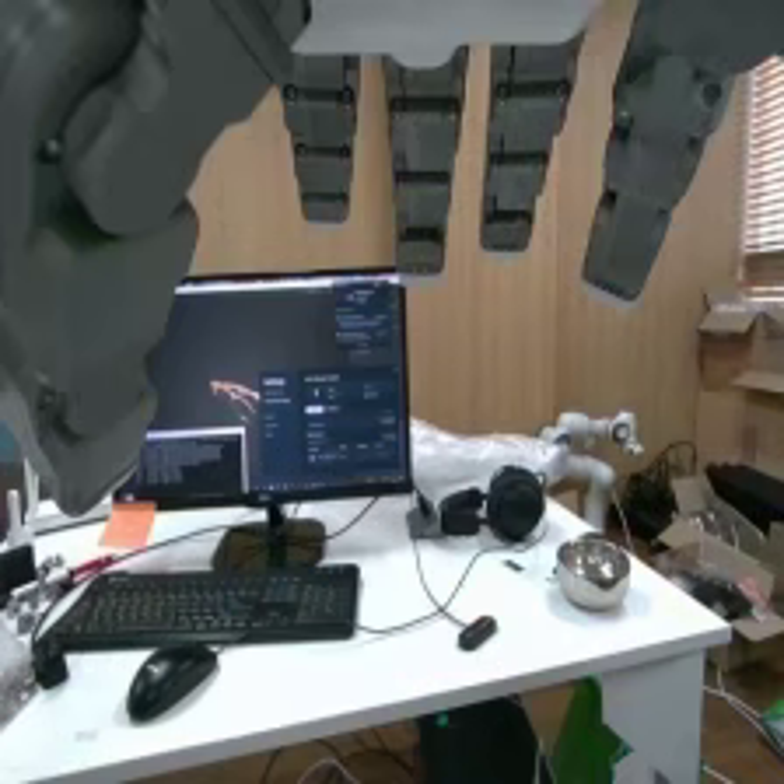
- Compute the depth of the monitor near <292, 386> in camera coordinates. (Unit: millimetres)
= 905
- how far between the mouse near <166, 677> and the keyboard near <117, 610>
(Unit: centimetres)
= 22.4
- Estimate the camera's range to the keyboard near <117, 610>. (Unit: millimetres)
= 731
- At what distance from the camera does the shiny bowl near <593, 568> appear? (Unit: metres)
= 0.740
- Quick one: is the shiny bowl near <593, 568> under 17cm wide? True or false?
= true
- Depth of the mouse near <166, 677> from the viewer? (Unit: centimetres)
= 56.9
